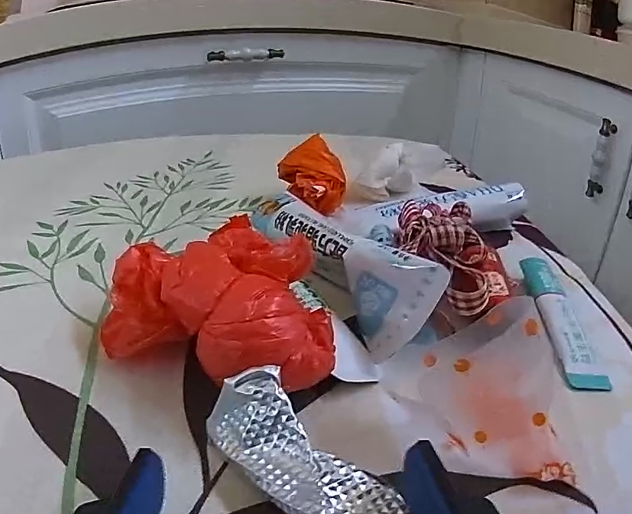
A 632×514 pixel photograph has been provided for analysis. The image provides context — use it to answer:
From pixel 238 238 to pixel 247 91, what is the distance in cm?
61.6

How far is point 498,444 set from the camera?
0.142 metres

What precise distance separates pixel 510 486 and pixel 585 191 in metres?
0.633

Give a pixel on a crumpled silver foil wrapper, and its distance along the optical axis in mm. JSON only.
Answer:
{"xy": [315, 476], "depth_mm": 111}

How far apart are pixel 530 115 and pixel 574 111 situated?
9.6cm

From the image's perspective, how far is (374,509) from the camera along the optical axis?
104 millimetres

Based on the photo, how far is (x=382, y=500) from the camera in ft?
0.346

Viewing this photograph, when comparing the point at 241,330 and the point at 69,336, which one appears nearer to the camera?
the point at 241,330

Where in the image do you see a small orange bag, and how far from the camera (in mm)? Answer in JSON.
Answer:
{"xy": [315, 174], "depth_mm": 291}

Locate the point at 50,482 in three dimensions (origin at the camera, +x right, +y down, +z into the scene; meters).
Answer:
(-0.082, 0.067, 0.115)

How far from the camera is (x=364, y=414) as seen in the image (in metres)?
0.152

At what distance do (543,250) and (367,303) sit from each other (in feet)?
0.524

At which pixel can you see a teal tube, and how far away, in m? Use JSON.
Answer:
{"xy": [567, 333], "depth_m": 0.191}

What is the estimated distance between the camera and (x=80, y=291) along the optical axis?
0.698 ft

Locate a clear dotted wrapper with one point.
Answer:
[491,391]

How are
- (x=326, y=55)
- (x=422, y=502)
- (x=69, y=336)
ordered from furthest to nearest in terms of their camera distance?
(x=326, y=55), (x=69, y=336), (x=422, y=502)

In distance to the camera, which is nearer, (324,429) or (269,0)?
(324,429)

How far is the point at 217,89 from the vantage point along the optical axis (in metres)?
0.696

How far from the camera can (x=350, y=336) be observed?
18.1cm

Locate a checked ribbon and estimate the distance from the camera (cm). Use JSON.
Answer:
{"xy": [443, 250], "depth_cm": 20.2}

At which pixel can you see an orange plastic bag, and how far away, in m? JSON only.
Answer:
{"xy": [227, 307], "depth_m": 0.139}

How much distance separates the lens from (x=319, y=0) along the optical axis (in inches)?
26.45

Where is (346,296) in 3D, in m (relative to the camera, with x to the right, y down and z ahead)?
(0.014, 0.018, 0.217)
